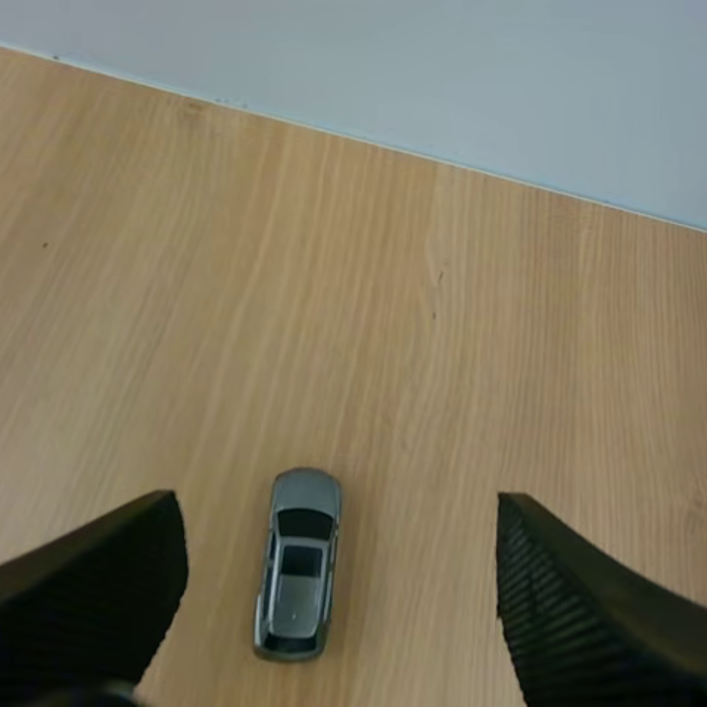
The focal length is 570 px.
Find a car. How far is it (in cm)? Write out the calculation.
Pixel: (295, 597)
Endpoints: (288, 659), (307, 469)
Apparent size = √((307 − 288)² + (659 − 469)²) = 191 px
True size ≈ 6.6 cm
Distance = focal length × true size / apparent size = 570 × 6.6 / 191 = 19.7 cm
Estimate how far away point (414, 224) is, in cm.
29.4
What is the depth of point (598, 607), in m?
0.07
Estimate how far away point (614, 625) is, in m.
0.07
